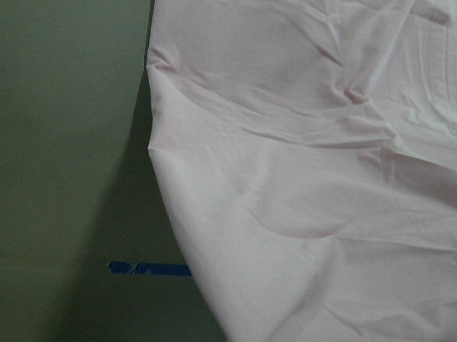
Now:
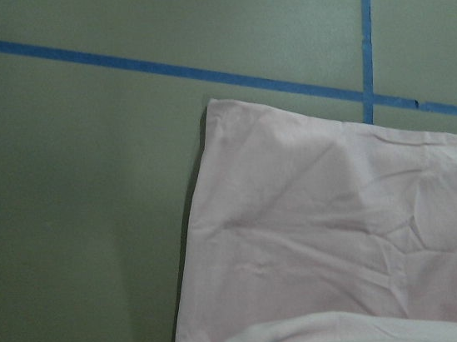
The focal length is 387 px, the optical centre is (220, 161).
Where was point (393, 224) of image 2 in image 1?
out of view
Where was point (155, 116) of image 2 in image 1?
out of view
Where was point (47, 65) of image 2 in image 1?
out of view
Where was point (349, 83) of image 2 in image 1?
out of view
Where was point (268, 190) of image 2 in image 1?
out of view
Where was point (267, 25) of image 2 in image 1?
out of view
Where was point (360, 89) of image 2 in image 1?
out of view
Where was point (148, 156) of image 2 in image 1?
out of view
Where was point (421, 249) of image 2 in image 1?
[354, 0]
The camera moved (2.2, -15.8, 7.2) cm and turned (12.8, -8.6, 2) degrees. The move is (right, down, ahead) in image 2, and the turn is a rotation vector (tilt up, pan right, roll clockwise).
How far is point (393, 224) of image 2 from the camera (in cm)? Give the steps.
Same point in image 1: out of view, so can't triangulate
Depth by eye ≈ 33.5 cm
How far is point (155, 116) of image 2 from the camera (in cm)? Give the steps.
Same point in image 1: out of view, so can't triangulate
Depth by eye ≈ 32.3 cm
